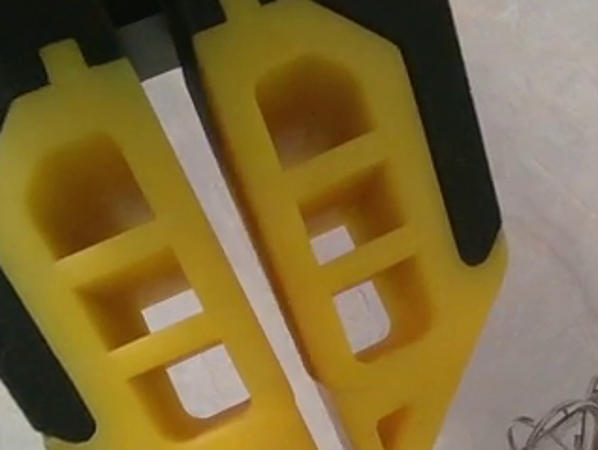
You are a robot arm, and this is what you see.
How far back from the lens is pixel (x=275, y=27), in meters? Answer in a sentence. From the lens, pixel (x=275, y=27) is about 0.074 meters away.
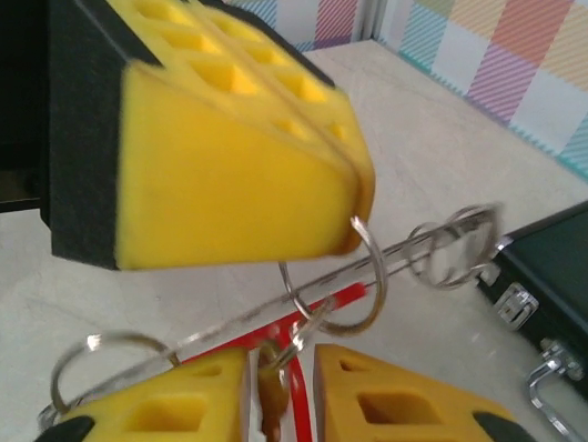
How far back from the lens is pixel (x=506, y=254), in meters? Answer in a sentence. From the lens, pixel (x=506, y=254) is about 0.379 meters away.
